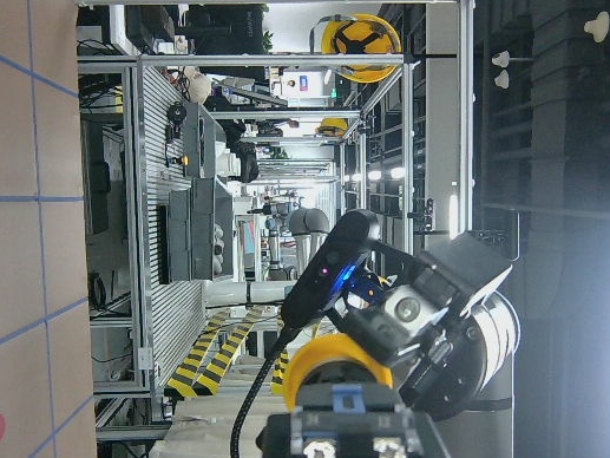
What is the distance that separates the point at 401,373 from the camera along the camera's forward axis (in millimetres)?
280

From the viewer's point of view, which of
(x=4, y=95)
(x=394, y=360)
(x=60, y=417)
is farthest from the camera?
(x=60, y=417)

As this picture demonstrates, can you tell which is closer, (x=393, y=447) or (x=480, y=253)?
(x=393, y=447)

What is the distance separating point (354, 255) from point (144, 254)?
1.63m

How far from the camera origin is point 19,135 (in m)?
1.00

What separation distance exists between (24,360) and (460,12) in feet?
4.04

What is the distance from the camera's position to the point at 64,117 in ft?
3.93

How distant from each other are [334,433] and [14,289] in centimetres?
98.4

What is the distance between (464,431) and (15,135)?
925mm

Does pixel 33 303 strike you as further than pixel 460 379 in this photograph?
Yes

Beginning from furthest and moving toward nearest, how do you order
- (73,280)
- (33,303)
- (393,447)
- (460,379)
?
(73,280)
(33,303)
(460,379)
(393,447)

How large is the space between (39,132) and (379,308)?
3.457 feet

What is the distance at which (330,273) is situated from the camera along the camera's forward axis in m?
0.34

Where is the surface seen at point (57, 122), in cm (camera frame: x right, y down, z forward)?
(-52.2, -22.5, 116.2)

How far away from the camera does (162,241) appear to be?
2.06 m

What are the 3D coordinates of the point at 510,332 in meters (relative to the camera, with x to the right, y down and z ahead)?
(0.151, 0.076, 0.402)

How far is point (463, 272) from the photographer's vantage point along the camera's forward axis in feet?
0.75

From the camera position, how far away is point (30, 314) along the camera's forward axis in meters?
1.02

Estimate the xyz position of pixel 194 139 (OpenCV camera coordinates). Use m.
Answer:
(-0.494, -0.396, 2.455)

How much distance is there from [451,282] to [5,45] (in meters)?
1.00

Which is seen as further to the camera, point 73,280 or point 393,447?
point 73,280

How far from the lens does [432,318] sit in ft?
0.71

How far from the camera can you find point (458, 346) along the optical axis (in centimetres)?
29.1
